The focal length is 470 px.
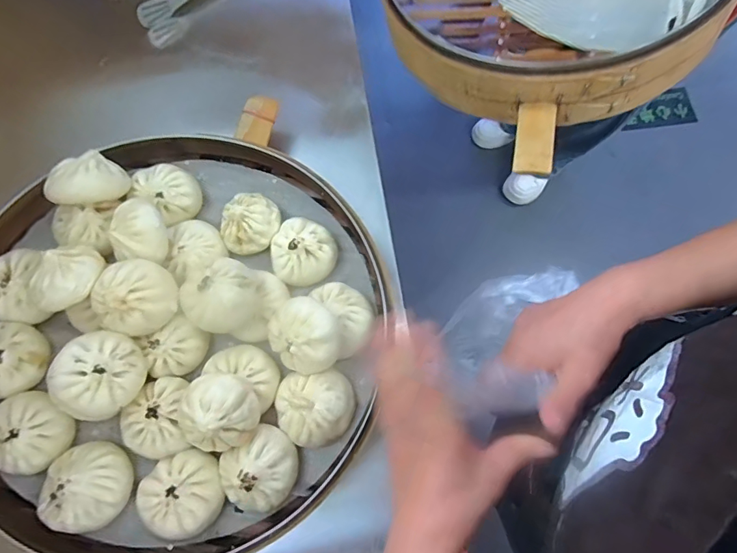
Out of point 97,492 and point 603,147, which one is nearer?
point 97,492

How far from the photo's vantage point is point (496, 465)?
337mm

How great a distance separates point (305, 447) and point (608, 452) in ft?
1.144

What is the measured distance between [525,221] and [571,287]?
119.4 centimetres

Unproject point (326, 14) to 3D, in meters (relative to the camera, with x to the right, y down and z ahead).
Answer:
(-0.067, -0.426, 0.764)

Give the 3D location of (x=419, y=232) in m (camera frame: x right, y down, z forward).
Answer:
(0.174, -0.149, 1.574)

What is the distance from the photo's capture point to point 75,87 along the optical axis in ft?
2.492

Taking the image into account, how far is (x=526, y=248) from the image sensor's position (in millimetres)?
1592

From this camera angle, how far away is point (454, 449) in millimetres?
334

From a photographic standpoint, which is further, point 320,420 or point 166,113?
point 166,113

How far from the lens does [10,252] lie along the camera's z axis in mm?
589

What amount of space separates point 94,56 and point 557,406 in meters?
0.849

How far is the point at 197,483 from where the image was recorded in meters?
0.504

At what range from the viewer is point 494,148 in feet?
5.285

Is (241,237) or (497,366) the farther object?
(241,237)

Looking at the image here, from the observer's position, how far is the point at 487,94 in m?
0.633

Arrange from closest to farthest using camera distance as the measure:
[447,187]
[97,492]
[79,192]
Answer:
1. [97,492]
2. [79,192]
3. [447,187]

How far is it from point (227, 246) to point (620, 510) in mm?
496

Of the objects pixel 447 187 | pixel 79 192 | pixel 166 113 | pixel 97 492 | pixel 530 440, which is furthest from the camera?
pixel 447 187

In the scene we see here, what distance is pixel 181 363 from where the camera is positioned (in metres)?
0.553

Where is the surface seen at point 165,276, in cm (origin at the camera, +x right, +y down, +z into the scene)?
(-23.1, 0.0, 54.9)

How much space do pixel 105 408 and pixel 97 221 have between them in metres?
0.231

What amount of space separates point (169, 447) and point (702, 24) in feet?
2.601
